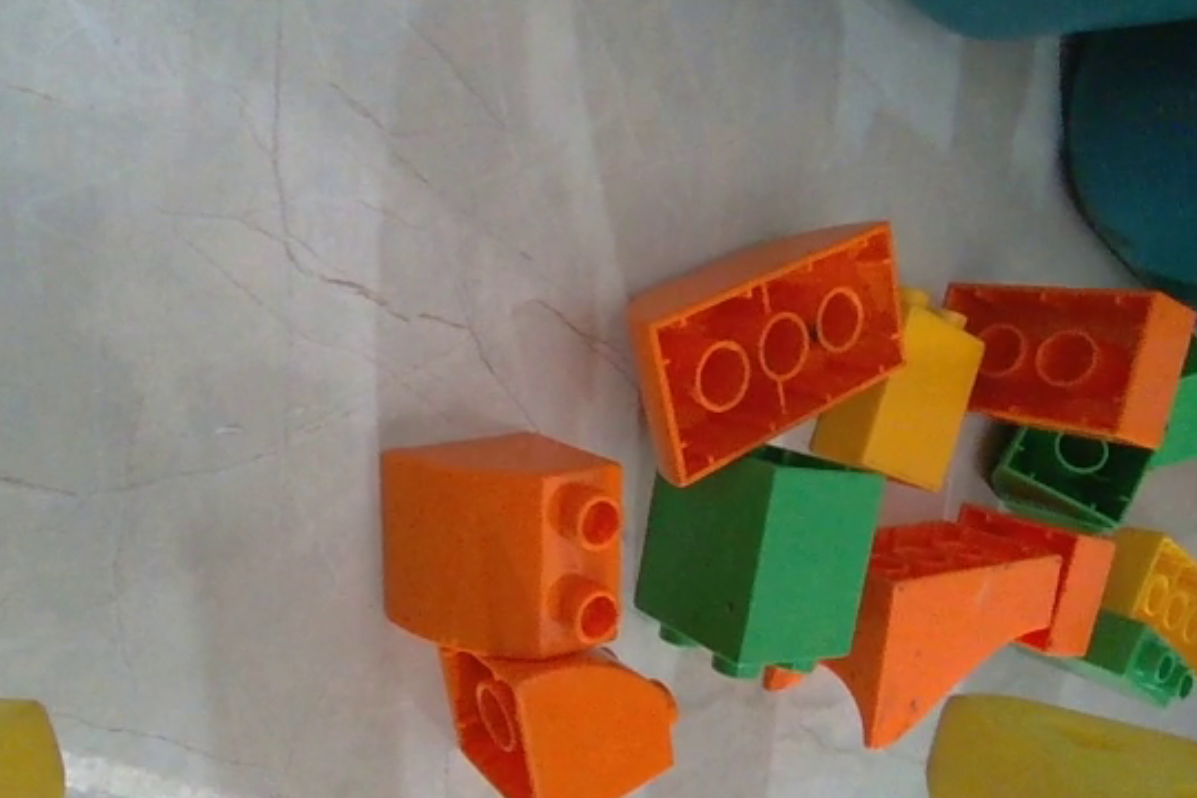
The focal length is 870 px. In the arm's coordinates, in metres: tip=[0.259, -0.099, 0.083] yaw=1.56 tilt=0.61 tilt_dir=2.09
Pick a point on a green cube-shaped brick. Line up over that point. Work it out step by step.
Green cube-shaped brick: at (756, 550)
Where the gripper would land: (289, 571)
Offset right in the image ≈ 0.077 m
Offset up in the image ≈ -0.001 m
Image right, in the arm's axes = (cos(yaw), sin(yaw)) = (cos(1.56), sin(1.56)) = (0.011, 1.000)
Image up, in the arm's axes = (-sin(yaw), cos(yaw)) = (-1.000, 0.011)
Move = offset right × image right + offset up × image up = 0.077 × (0.011, 1.000) + (-0.001) × (-1.000, 0.011) = (0.002, 0.077) m
Goal = tip + move = (0.259, -0.099) + (0.002, 0.077) = (0.261, -0.022) m
Distance to move = √(0.002² + 0.077²) = 0.077 m
Lined up to begin with (within 0.02 m)? 0.077 ≥ 0.02, so no
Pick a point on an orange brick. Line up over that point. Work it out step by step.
Orange brick: at (781, 329)
Where the gripper would land: (289, 571)
Offset right in the image ≈ 0.093 m
Offset up in the image ≈ 0.039 m
Image right, in the arm's axes = (cos(yaw), sin(yaw)) = (cos(1.56), sin(1.56)) = (0.011, 1.000)
Image up, in the arm's axes = (-sin(yaw), cos(yaw)) = (-1.000, 0.011)
Move = offset right × image right + offset up × image up = 0.093 × (0.011, 1.000) + 0.039 × (-1.000, 0.011) = (-0.038, 0.093) m
Goal = tip + move = (0.259, -0.099) + (-0.038, 0.093) = (0.221, -0.006) m
Distance to move = √((-0.038)² + 0.093²) = 0.100 m
Lined up to begin with (within 0.02 m)? 0.100 ≥ 0.02, so no
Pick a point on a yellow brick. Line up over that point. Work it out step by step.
Yellow brick: at (901, 424)
Where the gripper would land: (289, 571)
Offset right in the image ≈ 0.137 m
Offset up in the image ≈ 0.015 m
Image right, in the arm's axes = (cos(yaw), sin(yaw)) = (cos(1.56), sin(1.56)) = (0.011, 1.000)
Image up, in the arm's axes = (-sin(yaw), cos(yaw)) = (-1.000, 0.011)
Move = offset right × image right + offset up × image up = 0.137 × (0.011, 1.000) + 0.015 × (-1.000, 0.011) = (-0.013, 0.137) m
Goal = tip + move = (0.259, -0.099) + (-0.013, 0.137) = (0.246, 0.038) m
Distance to move = √((-0.013)² + 0.137²) = 0.138 m
Lined up to begin with (within 0.02 m)? 0.138 ≥ 0.02, so no
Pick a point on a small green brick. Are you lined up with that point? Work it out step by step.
Small green brick: at (1127, 657)
Where the gripper would land: (289, 571)
Offset right in the image ≈ 0.207 m
Offset up in the image ≈ -0.050 m
Image right, in the arm's axes = (cos(yaw), sin(yaw)) = (cos(1.56), sin(1.56)) = (0.011, 1.000)
Image up, in the arm's axes = (-sin(yaw), cos(yaw)) = (-1.000, 0.011)
Move = offset right × image right + offset up × image up = 0.207 × (0.011, 1.000) + (-0.050) × (-1.000, 0.011) = (0.052, 0.206) m
Goal = tip + move = (0.259, -0.099) + (0.052, 0.206) = (0.311, 0.107) m
Distance to move = √(0.052² + 0.206²) = 0.212 m
Lined up (within 0.02 m)? 0.212 ≥ 0.02, so no
